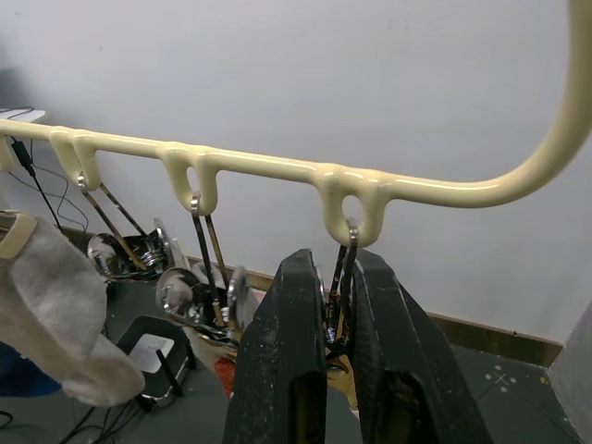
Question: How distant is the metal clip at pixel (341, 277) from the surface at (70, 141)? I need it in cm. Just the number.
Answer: 10.0

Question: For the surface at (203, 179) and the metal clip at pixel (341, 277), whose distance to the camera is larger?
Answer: surface at (203, 179)

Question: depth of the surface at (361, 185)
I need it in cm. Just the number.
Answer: 8.6

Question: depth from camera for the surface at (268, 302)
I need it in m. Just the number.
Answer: 0.074

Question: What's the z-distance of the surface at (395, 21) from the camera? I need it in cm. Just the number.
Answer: 66.1

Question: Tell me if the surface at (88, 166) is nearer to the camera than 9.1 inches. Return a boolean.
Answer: true

